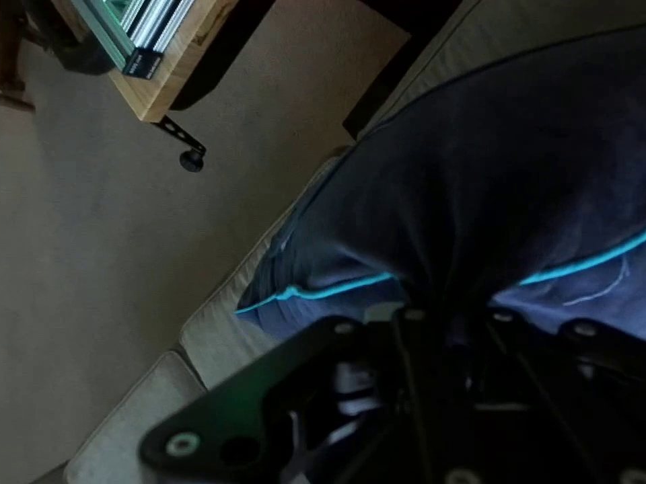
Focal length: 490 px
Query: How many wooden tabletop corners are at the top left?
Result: Just one
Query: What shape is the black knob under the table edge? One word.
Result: Round
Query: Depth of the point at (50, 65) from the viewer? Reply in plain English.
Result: 201 centimetres from the camera.
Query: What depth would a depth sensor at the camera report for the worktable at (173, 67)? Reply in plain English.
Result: 59 centimetres.
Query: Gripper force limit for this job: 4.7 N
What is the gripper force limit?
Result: 4.7 N
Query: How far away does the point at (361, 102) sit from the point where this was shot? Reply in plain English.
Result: 116 centimetres, roughly.
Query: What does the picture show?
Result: A dark blue cushion with bright blue piping rests on a light couch behind a black gripper, with carpet and the corner of a wooden table to the left.
